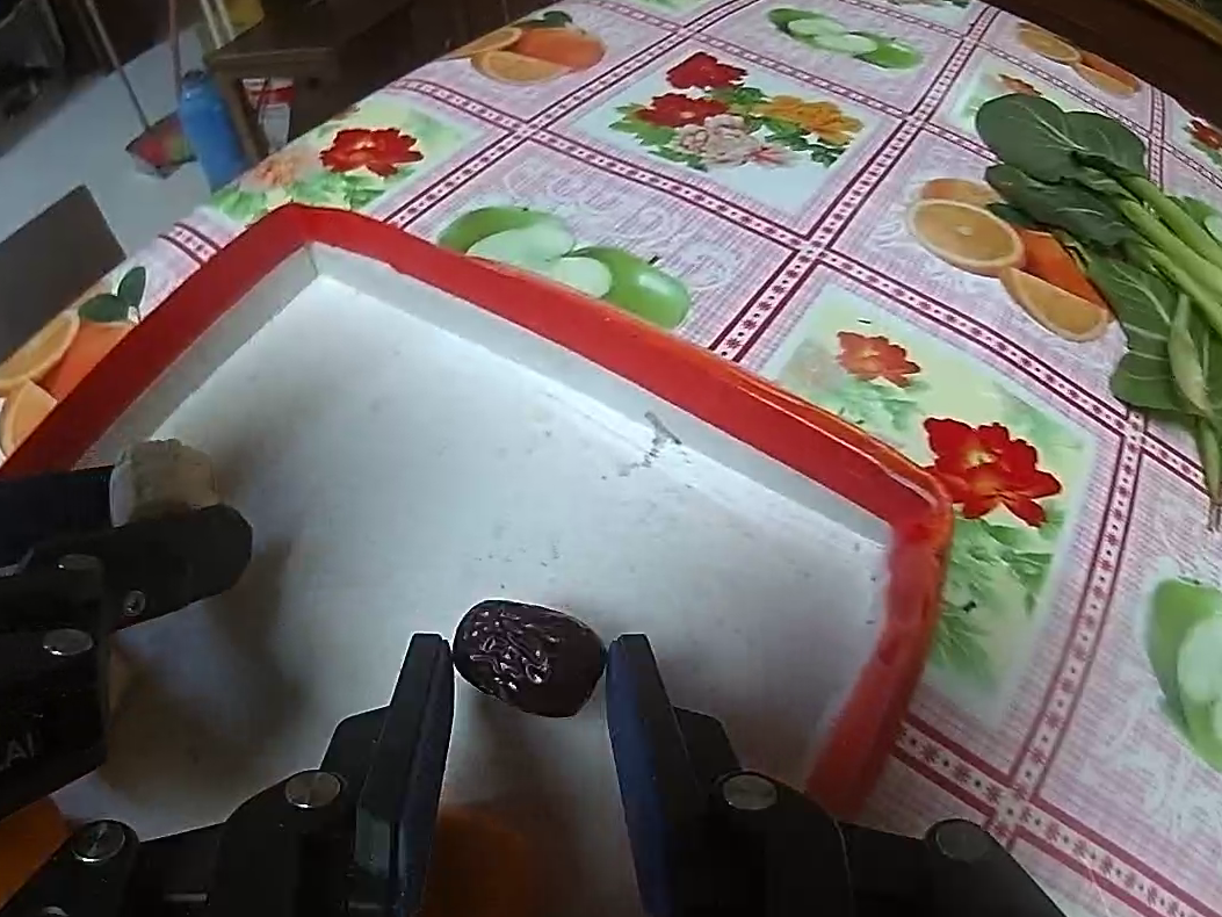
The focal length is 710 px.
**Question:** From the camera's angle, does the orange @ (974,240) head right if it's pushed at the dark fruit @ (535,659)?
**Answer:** no

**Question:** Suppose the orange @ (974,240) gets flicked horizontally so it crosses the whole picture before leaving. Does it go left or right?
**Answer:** left

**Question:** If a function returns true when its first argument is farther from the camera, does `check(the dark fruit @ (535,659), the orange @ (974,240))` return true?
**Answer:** no

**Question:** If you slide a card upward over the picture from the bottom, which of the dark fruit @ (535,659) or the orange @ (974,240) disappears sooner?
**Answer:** the dark fruit

